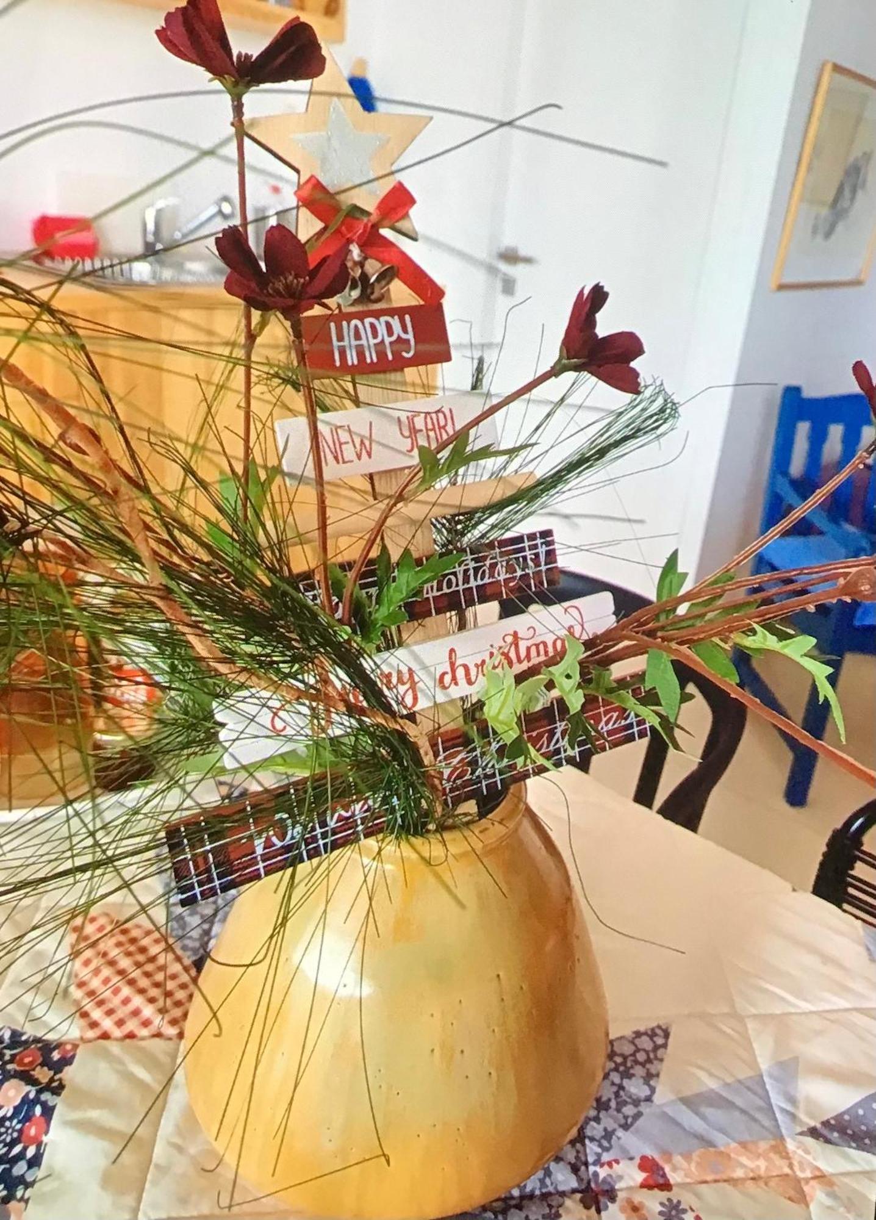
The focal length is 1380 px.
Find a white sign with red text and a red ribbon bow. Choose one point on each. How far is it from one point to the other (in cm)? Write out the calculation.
White sign with red text: at (411, 677), depth ≈ 77.9 cm
Red ribbon bow: at (367, 233), depth ≈ 77.9 cm
Offset across the image ≈ 25.3 cm
Depth offset = 77.9 - 77.9 = 0.0 cm
Straight-line distance = √(offset across the image² + depth offset²) = √(25.3² + 0.0²) = 25.3 cm
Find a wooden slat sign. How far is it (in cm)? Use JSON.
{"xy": [348, 821], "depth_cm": 78.9}
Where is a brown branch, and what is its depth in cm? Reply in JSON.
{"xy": [245, 310], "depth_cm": 68.4}
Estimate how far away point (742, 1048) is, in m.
1.083
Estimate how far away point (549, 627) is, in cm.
82.5
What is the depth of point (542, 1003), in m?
0.855
